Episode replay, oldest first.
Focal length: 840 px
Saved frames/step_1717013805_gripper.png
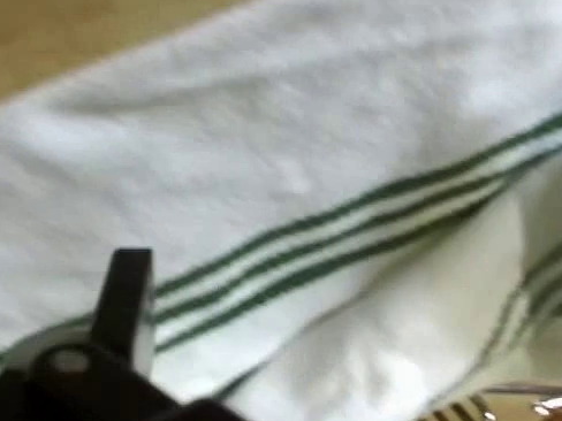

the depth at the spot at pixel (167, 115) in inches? 8.4
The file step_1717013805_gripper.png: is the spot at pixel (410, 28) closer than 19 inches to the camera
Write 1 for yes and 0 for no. 1
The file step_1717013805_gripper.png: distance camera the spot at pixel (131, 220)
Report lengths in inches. 9.2
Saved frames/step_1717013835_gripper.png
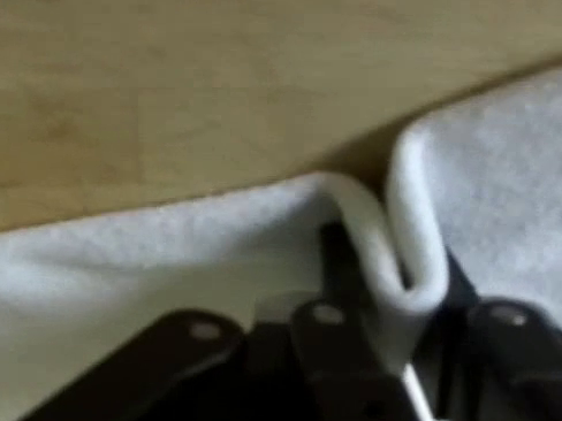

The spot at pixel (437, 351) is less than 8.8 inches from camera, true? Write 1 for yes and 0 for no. 1
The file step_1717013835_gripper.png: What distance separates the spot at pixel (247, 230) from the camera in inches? 6.4
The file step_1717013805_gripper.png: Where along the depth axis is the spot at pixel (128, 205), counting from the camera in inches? 9.1
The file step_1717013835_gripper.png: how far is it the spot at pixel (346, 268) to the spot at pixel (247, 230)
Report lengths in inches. 0.9
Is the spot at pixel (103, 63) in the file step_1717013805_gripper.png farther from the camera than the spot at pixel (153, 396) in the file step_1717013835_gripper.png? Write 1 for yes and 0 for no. 1
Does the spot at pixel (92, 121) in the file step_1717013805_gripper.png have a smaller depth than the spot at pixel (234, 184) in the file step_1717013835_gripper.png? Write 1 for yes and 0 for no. 0
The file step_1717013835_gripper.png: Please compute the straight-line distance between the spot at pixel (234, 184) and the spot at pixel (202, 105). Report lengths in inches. 0.8
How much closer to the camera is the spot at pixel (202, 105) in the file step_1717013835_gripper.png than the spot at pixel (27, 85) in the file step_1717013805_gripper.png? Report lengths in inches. 2.2
